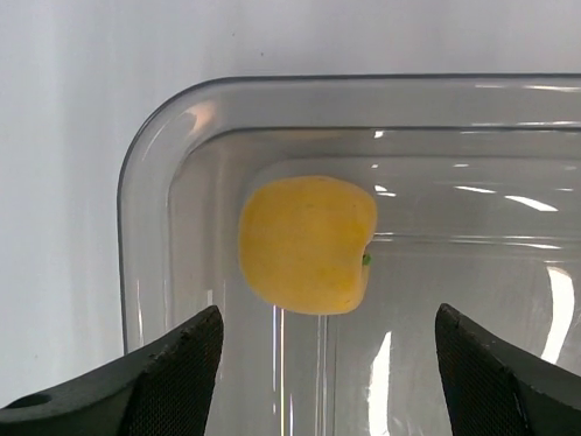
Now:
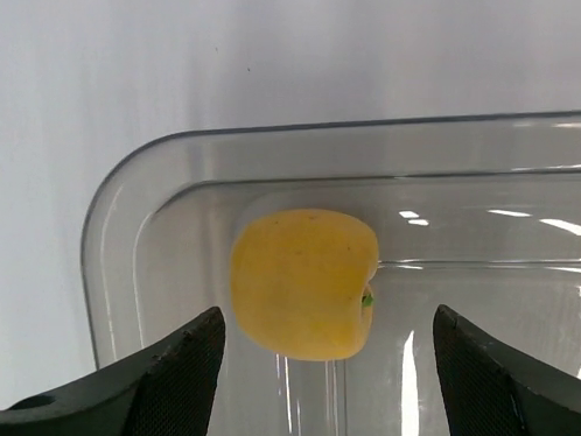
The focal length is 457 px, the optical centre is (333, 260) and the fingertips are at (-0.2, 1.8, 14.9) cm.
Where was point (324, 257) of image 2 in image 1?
[332, 211]
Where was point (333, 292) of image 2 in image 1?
[336, 247]
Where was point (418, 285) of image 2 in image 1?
[407, 257]
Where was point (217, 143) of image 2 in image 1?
[241, 91]
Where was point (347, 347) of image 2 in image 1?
[344, 302]
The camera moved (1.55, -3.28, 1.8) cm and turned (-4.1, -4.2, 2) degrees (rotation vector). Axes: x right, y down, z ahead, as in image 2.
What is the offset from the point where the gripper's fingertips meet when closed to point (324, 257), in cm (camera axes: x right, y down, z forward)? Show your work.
In image 1: (332, 211)
Lens distortion: small
Corrected for the turn = (332, 211) rotated by (4.1, 4.2, -2) degrees = (363, 177)
Disparity in y = 177 - 257 = -80 px
Pixels from centre = 177 - 260 = -83 px
Depth = (focal length * move down - pixels from centre * move ahead) / disparity = (457 * (-3.28) - (-83) * 1.8) / (-80) = (-1498.96 - (-149.4)) / (-80) = -1349.56 / (-80) = 16.9 cm
Right of the camera = (x - centre x) * depth / focal length = (324 - 333) * 16.9 / 457 = -0.3 cm
Down from the camera = (y - centre y) * depth / focal length = (257 - 260) * 16.9 / 457 = -0.1 cm
Offset = (right, down, depth) - fingertips = (-0.3, -0.1, 16.9) - (-0.2, 1.8, 14.9) = (-0.1, -1.9, 2.0) cm
Is that point where the fingertips would close? no
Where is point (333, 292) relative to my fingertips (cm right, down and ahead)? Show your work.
In image 1: (336, 247)
Lens distortion: small
Corrected for the turn = (336, 247) rotated by (4.1, 4.2, -2) degrees = (369, 213)
Disparity in y = 213 - 292 = -79 px
Pixels from centre = 213 - 260 = -47 px
Depth = (focal length * move down - pixels from centre * move ahead) / disparity = (457 * (-3.28) - (-47) * 1.8) / (-79) = (-1498.96 - (-84.6)) / (-79) = -1414.36 / (-79) = 17.9 cm
Right of the camera = (x - centre x) * depth / focal length = (333 - 333) * 17.9 / 457 = 0.0 cm
Down from the camera = (y - centre y) * depth / focal length = (292 - 260) * 17.9 / 457 = 1.3 cm
Offset = (right, down, depth) - fingertips = (0.0, 1.3, 17.9) - (-0.2, 1.8, 14.9) = (0.2, -0.5, 3.0) cm
Is that point where the fingertips would close? no
